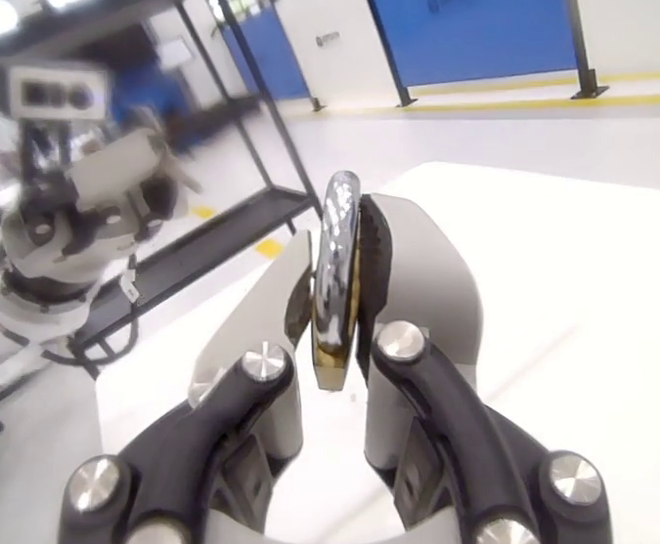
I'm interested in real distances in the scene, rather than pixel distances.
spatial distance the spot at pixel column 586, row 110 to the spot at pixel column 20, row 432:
2.75 m
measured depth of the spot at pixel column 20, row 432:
1.81 m
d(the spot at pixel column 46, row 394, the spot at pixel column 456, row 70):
2.89 m
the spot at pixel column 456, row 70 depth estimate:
3.00 m
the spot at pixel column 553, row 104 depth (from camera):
2.32 m
